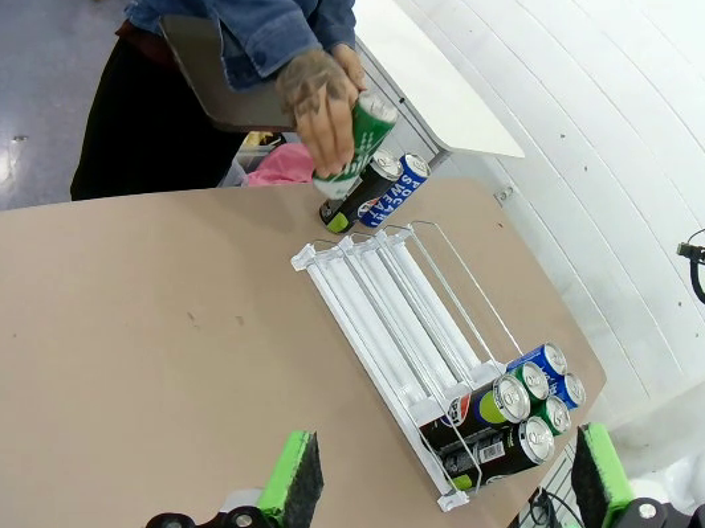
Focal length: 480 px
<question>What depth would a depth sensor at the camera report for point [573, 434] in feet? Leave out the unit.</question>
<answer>2.6</answer>
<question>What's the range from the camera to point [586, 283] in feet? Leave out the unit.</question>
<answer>6.3</answer>
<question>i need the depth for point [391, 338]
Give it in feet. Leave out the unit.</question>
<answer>2.1</answer>
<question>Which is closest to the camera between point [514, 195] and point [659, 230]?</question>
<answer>point [659, 230]</answer>
